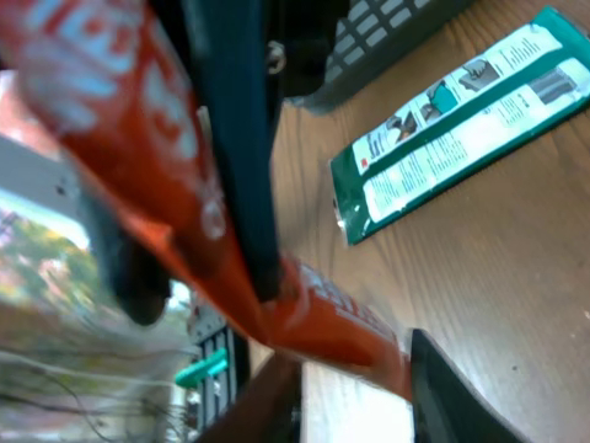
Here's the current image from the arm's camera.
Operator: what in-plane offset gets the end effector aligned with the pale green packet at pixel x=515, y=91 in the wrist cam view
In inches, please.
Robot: right 6.2 in, then up 1.0 in
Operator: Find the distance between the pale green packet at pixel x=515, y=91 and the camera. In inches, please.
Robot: 15.0 in
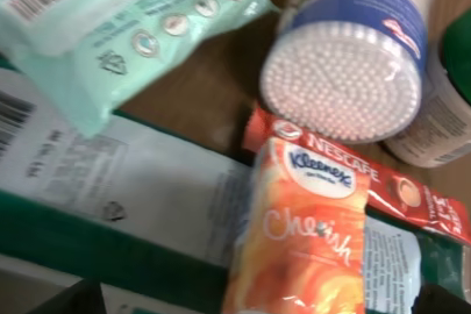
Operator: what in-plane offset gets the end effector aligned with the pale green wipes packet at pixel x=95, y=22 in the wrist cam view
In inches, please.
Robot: left 2.8 in, then up 2.3 in
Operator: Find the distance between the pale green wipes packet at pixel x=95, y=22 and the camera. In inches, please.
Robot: 6.3 in
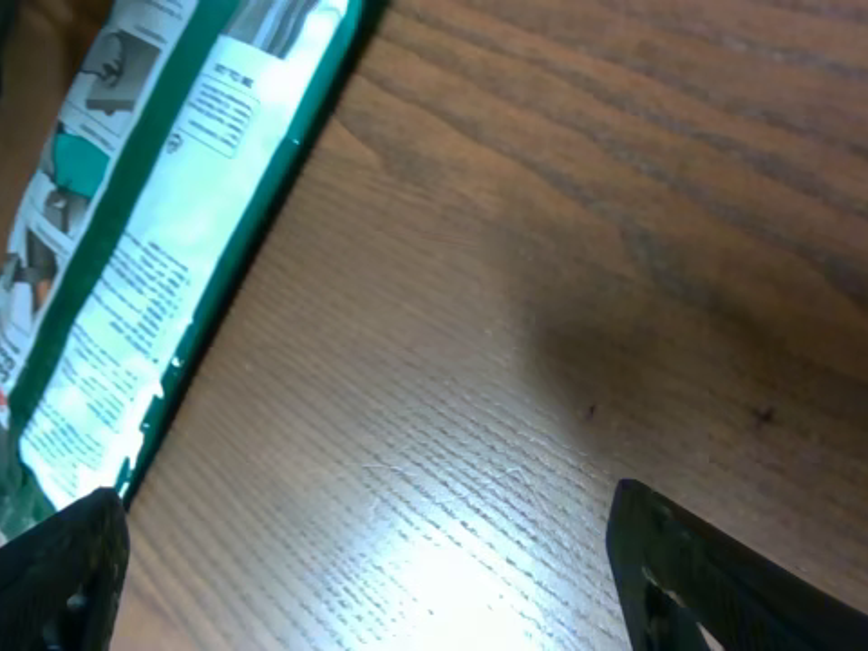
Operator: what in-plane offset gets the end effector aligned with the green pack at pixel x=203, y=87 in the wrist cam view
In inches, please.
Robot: left 2.3 in, then up 2.4 in
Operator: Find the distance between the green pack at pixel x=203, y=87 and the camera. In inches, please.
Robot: 8.5 in
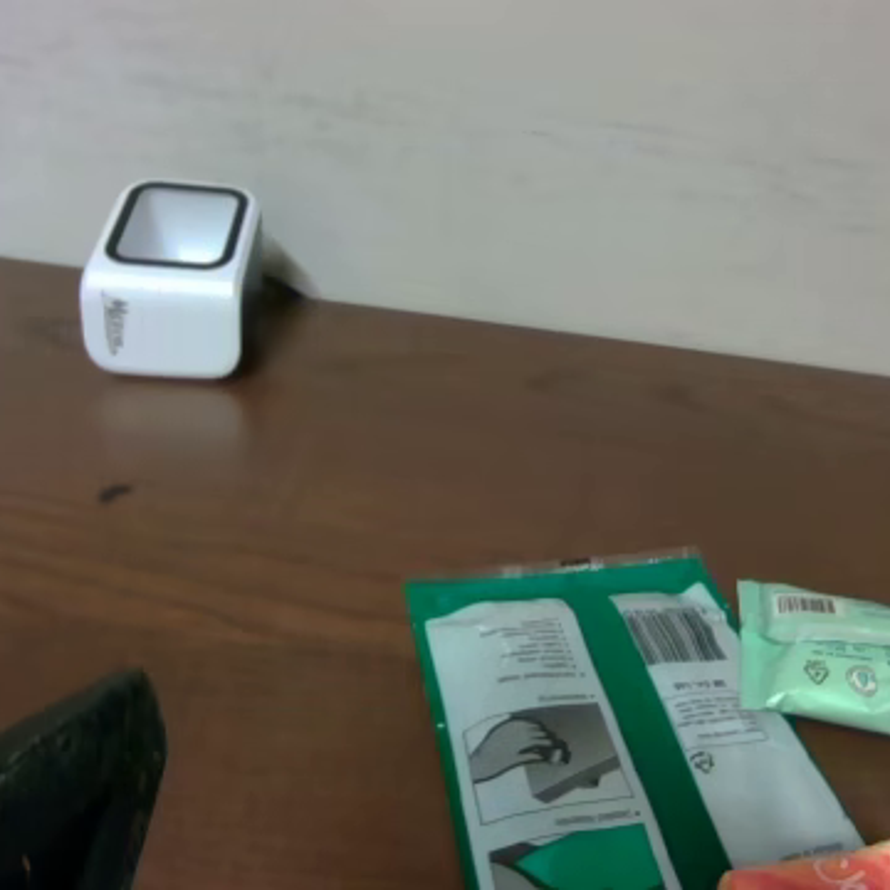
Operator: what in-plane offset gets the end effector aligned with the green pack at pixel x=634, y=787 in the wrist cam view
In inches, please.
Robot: right 1.1 in, then down 5.6 in
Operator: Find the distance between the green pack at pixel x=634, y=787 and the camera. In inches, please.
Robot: 10.4 in
